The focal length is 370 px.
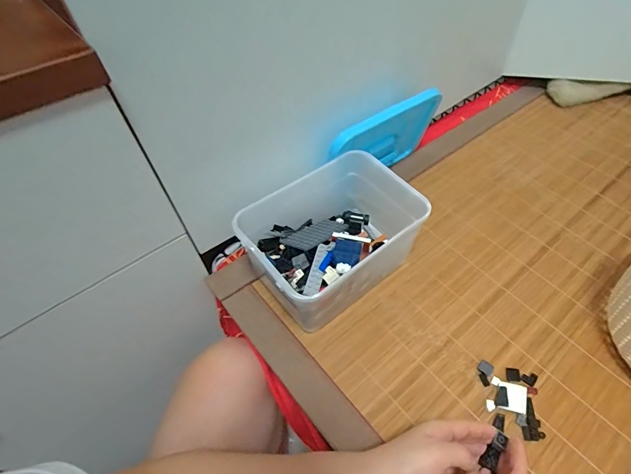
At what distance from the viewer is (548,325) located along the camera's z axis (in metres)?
0.468

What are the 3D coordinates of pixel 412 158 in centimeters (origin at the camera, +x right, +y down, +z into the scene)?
(18.4, -14.5, 68.4)

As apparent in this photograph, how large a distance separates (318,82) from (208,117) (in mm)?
163

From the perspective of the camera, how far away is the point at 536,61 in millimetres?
849

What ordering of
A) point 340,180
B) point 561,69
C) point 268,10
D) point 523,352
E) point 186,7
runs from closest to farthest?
1. point 186,7
2. point 268,10
3. point 523,352
4. point 340,180
5. point 561,69

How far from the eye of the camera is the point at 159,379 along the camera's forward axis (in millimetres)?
618

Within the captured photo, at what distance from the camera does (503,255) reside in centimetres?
54.2

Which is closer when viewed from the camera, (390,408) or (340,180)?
(390,408)

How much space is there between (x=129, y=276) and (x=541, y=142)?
74.6cm

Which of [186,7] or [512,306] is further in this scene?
[512,306]

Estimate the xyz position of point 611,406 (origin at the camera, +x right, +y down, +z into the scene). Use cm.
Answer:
(35.8, 20.5, 39.8)

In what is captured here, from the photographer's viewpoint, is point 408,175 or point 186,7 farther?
point 408,175

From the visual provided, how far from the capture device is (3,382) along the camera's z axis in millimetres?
461

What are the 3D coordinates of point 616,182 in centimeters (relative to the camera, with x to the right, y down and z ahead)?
(55.4, -9.9, 62.6)

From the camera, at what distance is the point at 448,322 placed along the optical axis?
481 mm

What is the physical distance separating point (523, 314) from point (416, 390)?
7.56 inches

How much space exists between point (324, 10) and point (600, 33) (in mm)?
723

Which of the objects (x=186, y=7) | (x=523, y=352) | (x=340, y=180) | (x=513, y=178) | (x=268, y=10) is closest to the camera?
(x=186, y=7)

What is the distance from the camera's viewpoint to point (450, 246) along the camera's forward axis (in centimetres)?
55.8

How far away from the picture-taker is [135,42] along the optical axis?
27.8 cm

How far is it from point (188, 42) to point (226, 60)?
67 millimetres

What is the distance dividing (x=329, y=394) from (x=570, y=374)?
303 mm

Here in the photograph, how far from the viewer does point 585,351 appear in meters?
0.440
